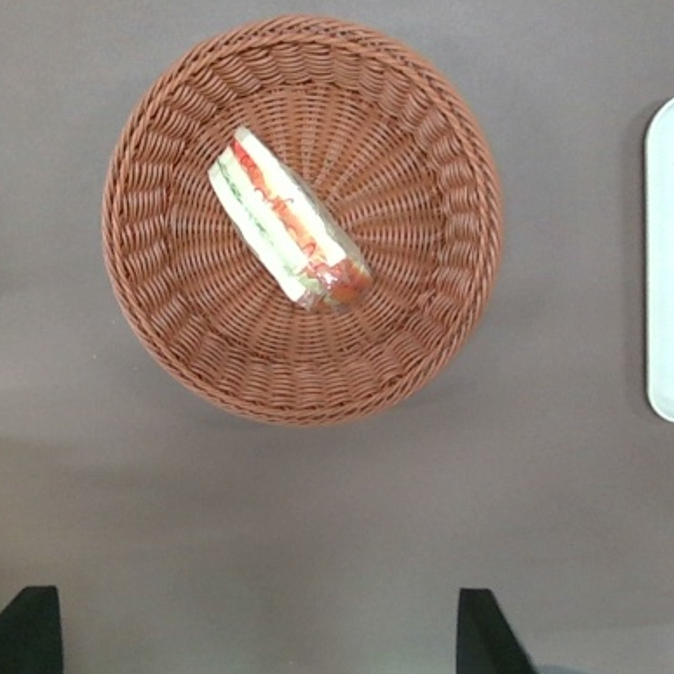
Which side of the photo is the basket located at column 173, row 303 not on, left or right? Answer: right
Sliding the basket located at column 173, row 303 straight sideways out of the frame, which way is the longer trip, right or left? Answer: right
